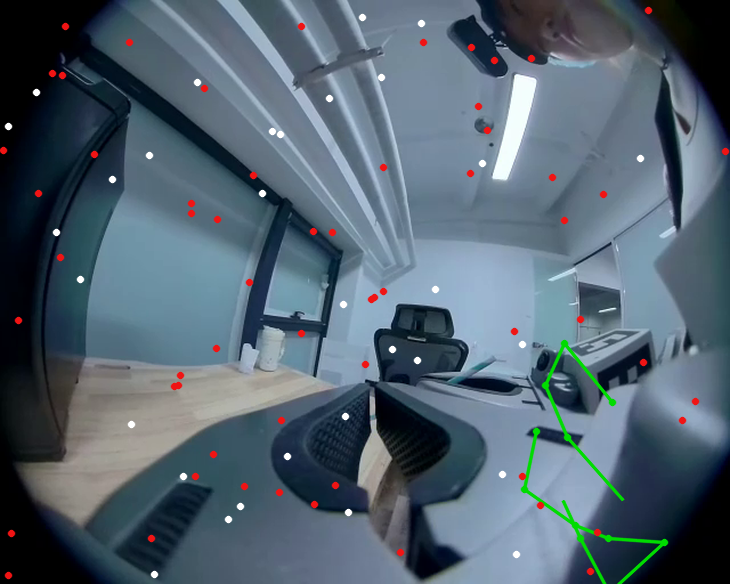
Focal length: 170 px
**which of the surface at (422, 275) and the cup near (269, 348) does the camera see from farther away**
surface at (422, 275)

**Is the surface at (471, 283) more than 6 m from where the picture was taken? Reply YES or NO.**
NO

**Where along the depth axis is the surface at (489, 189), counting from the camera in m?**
2.30

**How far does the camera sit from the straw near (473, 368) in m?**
0.13

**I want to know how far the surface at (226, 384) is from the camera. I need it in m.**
0.42

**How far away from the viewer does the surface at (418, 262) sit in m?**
2.66

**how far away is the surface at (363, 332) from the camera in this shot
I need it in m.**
2.13

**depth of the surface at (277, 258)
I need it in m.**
1.21

